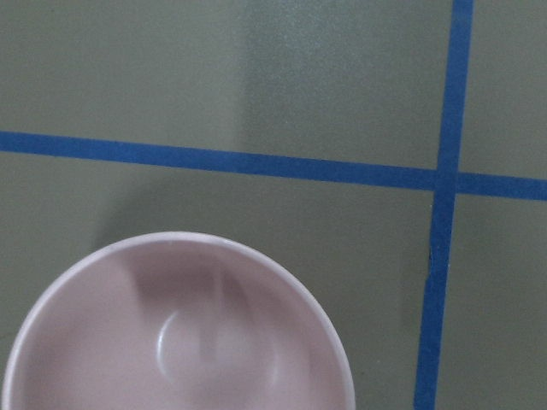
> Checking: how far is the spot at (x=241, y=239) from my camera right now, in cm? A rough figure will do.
19
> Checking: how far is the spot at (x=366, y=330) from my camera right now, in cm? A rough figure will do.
19
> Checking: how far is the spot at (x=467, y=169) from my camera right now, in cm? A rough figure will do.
19
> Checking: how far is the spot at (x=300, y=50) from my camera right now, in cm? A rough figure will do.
19
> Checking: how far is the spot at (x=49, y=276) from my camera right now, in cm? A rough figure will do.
20
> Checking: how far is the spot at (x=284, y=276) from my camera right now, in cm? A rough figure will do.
14
